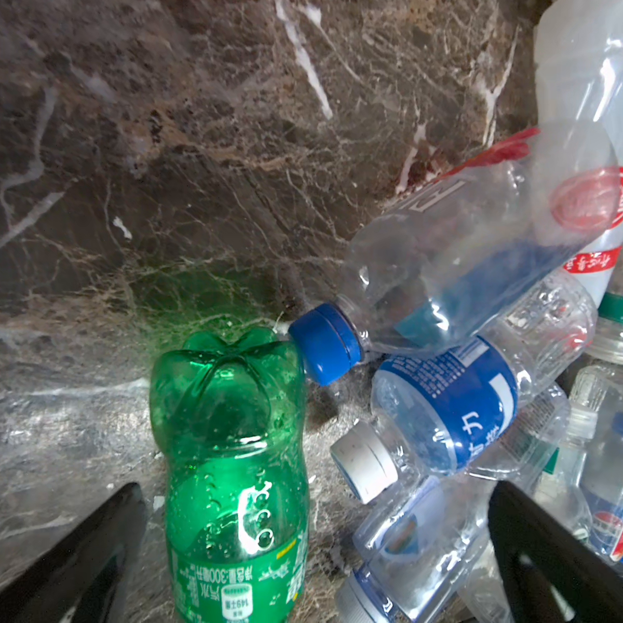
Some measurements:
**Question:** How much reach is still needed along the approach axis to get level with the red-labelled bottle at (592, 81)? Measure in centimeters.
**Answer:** 14.9 centimeters.

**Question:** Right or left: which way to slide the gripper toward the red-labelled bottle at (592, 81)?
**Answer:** Right.

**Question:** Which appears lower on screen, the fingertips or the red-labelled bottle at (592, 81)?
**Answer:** The fingertips.

